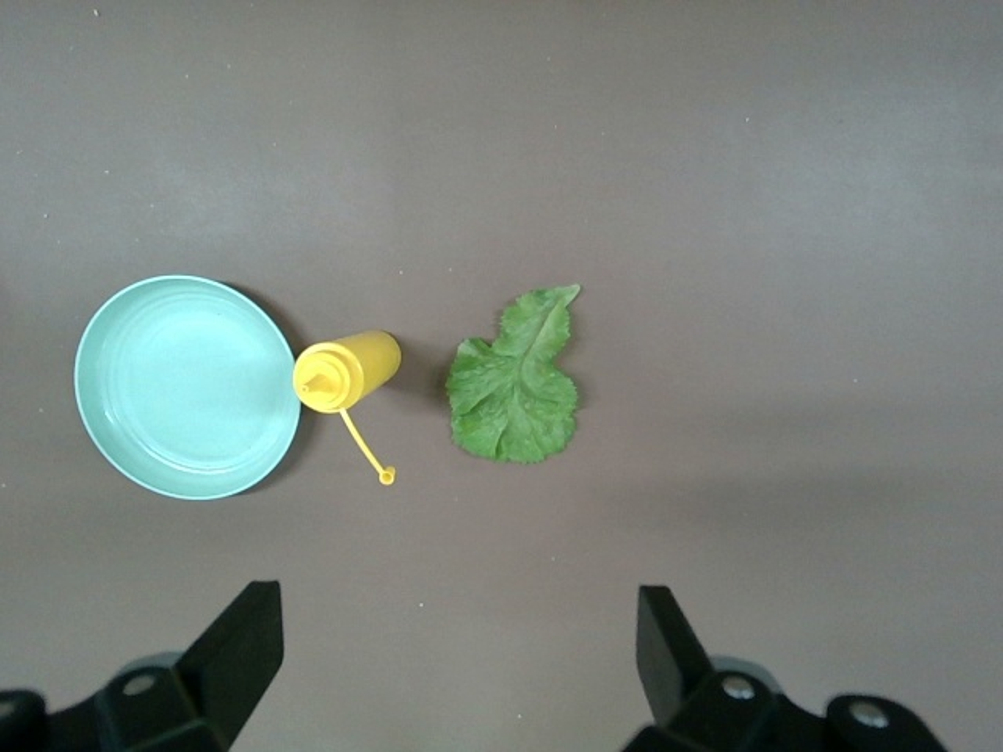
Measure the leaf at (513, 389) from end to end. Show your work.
Actual span ≈ 14.3 cm
Edges: (513, 301), (513, 461)
Span in the image = 461 − 301 = 160 px
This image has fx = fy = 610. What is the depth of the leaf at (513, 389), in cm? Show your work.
Distance from the camera = focal length × actual span / span in the image = 610 × 14.3 / 160 = 54.5 cm
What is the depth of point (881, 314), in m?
0.52
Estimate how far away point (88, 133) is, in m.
0.51
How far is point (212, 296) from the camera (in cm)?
52.1
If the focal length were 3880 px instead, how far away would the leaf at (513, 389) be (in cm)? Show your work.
Distance from the camera = focal length × actual span / span in the image = 3880 × 14.3 / 160 = 346.8 cm
